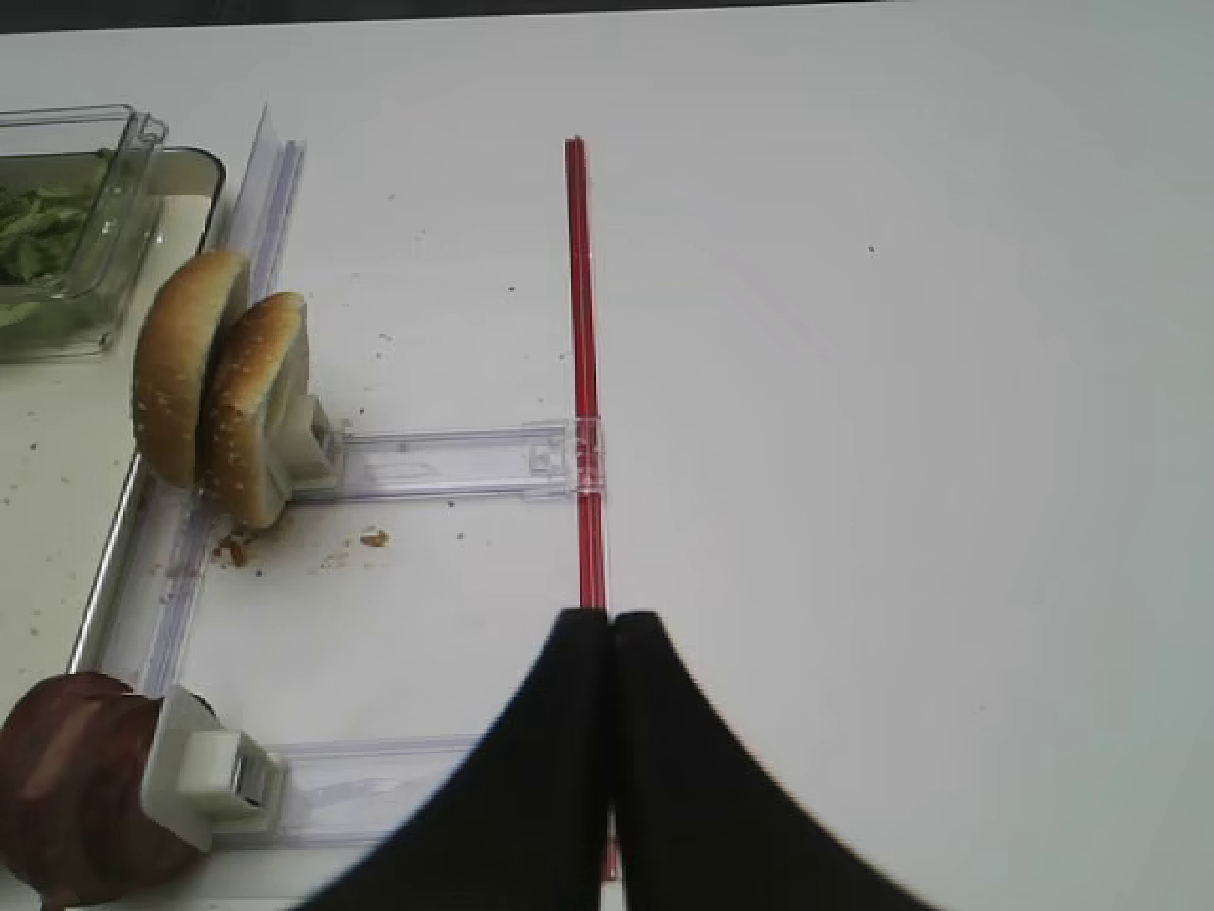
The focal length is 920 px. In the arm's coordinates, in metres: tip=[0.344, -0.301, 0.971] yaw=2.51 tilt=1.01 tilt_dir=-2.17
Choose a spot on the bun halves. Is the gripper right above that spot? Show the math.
Bun halves: pixel (219, 407)
Going straight down, the gripper lands at: (644, 904)
Offset right in the picture ~ -0.139 m
Offset up in the picture ~ 0.139 m
Picture right, in the arm's axes = (cos(yaw), sin(yaw)) = (cos(2.51), sin(2.51)) = (-0.807, 0.590)
Picture up, in the arm's axes = (-sin(yaw), cos(yaw)) = (-0.590, -0.807)
Move = offset right * picture right + offset up * picture up = -0.139 * (-0.807, 0.590) + 0.139 * (-0.590, -0.807) = (0.030, -0.194) m
Goal = tip + move = (0.344, -0.301) + (0.030, -0.194) = (0.374, -0.495) m
Distance to move = sqrt(0.030**2 + (-0.194)**2) = 0.196 m
Lined up (within 0.02 m)? 0.196 >= 0.02, so no
